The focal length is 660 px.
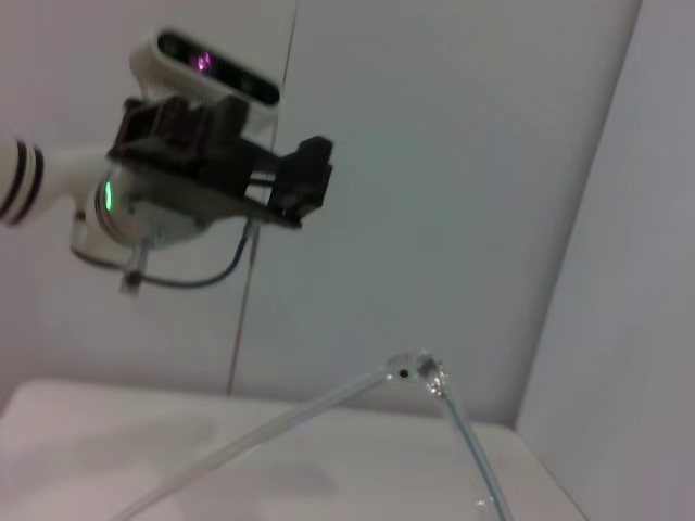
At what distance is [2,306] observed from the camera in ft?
2.350

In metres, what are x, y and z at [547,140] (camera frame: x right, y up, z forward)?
(0.230, 0.145, 0.788)

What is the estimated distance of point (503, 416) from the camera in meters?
0.892

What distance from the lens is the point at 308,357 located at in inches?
31.96

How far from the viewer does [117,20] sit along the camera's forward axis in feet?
2.132

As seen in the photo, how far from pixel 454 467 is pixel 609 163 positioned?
1.298 ft

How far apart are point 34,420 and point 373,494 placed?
347 millimetres

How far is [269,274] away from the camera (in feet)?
2.520

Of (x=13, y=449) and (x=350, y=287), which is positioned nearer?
(x=13, y=449)

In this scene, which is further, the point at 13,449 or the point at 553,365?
the point at 553,365

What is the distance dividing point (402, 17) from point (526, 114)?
18.4cm

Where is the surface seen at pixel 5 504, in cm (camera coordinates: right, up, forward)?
(-28.3, -19.7, 53.7)

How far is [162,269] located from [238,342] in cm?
12.4

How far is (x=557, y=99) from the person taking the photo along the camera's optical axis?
773 millimetres

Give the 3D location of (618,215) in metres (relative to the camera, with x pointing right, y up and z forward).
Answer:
(0.294, 0.052, 0.739)

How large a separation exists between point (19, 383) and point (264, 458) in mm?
296

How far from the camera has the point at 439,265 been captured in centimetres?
80.7

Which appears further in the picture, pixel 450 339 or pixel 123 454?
pixel 450 339

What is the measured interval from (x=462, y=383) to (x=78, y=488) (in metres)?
0.477

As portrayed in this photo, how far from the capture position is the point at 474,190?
788 millimetres

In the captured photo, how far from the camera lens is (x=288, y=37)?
690 millimetres
